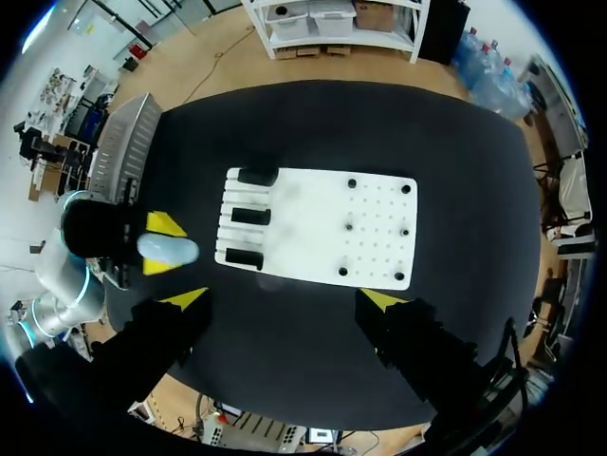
Question: Which is the more faraway one, the point at (212, 87) or the point at (375, 298)? Tell me briefly.
Answer: Looks like the point at (212, 87).

Question: Tell me the distance from the viewpoint to the point at (357, 63). Tell me briefly.
Answer: Somewhere near 107.3 centimetres.

Question: Which is at less depth: the point at (183, 76) or the point at (422, 221)? Answer in a sentence.
Answer: The point at (422, 221) is closer.

Question: Say how far the point at (212, 87) is from the point at (375, 298). Tell me briefly.
Answer: Roughly 186.9 centimetres in a straight line.

Question: Could you check which is nearer to the camera, the point at (126, 143) or the point at (142, 252)? Tell me briefly.
Answer: Looks like the point at (142, 252).

Question: how far between the point at (142, 252) and the point at (183, 76)
Tell me briefly.
Answer: Roughly 231.4 centimetres in a straight line.

